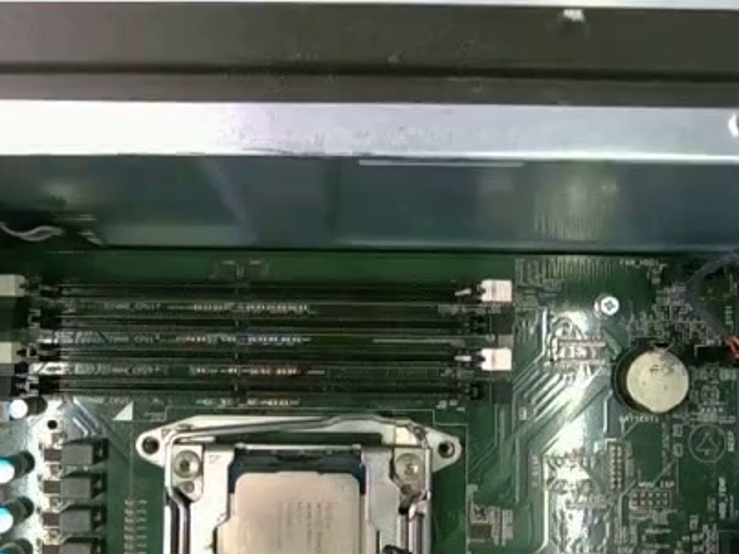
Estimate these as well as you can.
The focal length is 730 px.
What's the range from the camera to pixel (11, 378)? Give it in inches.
about 8.2in
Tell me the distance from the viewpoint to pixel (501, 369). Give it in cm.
about 22.0cm
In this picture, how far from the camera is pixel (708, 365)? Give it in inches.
about 9.6in
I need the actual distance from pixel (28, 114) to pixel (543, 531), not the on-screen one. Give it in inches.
about 8.1in
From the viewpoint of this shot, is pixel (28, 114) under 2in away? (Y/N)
N
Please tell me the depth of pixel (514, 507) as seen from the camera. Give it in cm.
about 23.4cm
